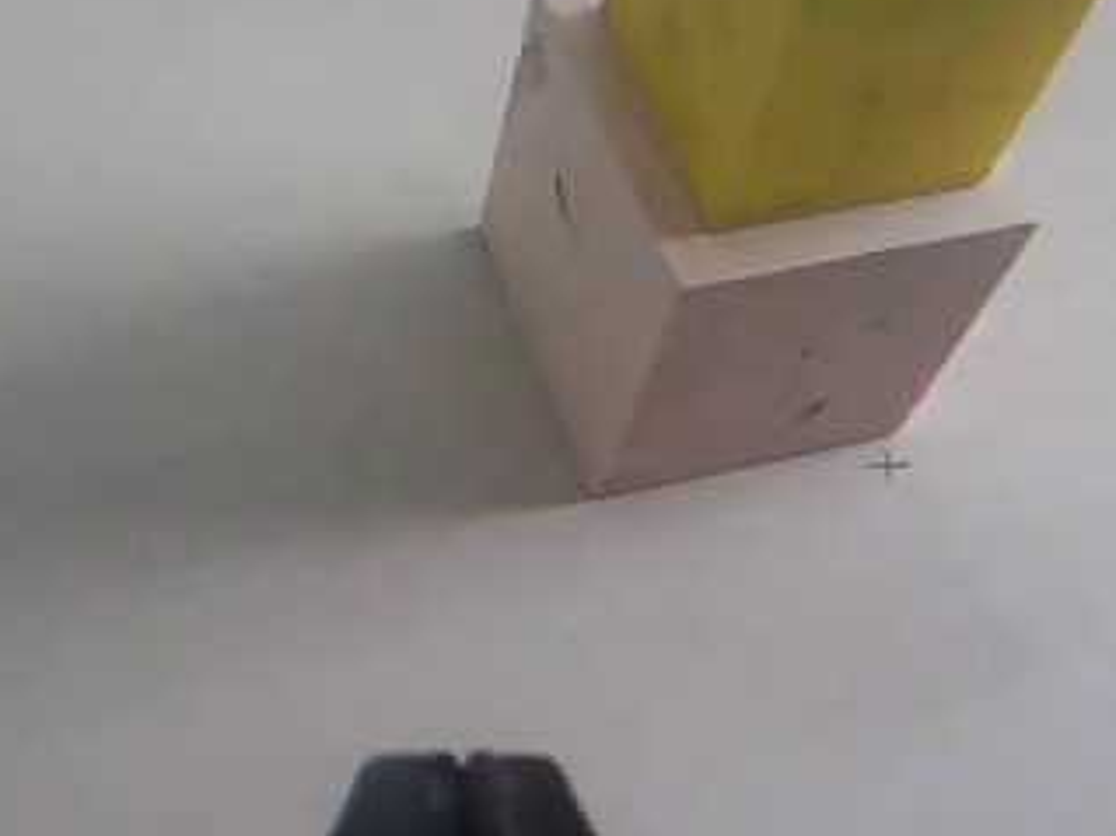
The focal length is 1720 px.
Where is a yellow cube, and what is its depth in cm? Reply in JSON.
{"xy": [820, 82], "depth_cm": 29.3}
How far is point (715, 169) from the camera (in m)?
0.315
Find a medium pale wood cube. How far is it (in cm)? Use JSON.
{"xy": [694, 355], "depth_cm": 33.5}
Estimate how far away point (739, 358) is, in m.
0.342
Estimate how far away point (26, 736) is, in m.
0.328
